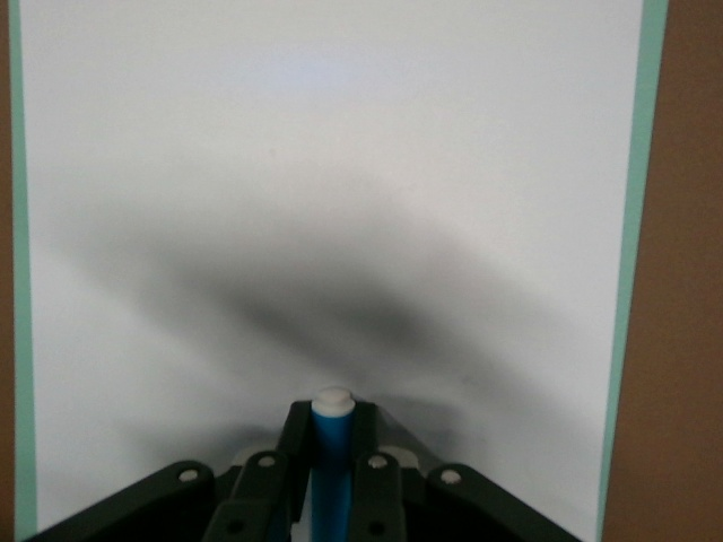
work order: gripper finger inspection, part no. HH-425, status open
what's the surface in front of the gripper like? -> white sheet with green edges on brown
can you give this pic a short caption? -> gripper holding a blue cylinder over a white sheet
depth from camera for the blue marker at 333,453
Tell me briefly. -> It's about 14.9 cm away.
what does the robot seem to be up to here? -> maybe drawing or writing on the sheet
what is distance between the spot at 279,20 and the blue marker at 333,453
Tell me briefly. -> ~14.9 cm
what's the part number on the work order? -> HH-425
